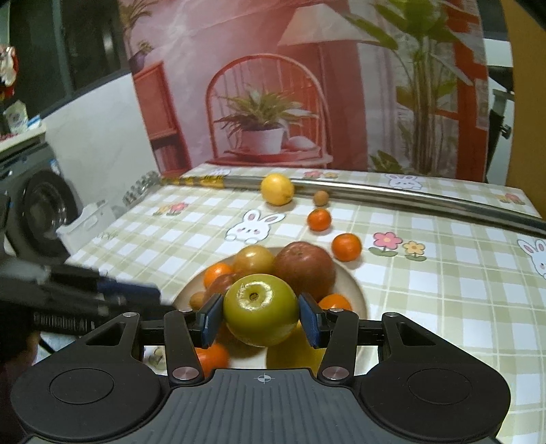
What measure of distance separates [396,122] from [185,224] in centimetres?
60.7

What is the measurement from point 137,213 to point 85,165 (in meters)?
1.131

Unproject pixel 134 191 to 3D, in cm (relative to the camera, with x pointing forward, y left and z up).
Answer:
(72.1, 39.9, 15.0)

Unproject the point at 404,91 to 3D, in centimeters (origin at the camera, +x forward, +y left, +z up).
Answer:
(52.1, -37.9, 39.6)

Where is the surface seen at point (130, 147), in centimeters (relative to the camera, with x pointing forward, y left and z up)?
(127.3, 76.5, 53.0)

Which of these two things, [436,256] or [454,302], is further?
[436,256]

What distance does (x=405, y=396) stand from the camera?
42mm

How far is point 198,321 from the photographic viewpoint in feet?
0.343

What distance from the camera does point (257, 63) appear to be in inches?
24.83

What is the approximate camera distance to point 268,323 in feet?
0.415

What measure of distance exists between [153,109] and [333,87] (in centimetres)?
68.3

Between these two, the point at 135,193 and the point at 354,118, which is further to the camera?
the point at 135,193

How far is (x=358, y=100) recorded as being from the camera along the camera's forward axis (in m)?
0.596

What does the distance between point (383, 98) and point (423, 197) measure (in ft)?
1.291

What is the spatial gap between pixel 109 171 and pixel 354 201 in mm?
1445

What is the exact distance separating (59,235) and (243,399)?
141.8cm

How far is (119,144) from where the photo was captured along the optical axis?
1.251 meters

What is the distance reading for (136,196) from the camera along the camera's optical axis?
27.65 inches

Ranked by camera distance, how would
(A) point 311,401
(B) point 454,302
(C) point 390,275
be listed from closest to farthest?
(A) point 311,401
(B) point 454,302
(C) point 390,275

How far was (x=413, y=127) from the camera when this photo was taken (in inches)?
22.37

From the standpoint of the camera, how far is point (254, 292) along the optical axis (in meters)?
0.136

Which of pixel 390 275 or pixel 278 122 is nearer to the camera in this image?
pixel 390 275

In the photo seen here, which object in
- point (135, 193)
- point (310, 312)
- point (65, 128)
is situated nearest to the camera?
point (310, 312)
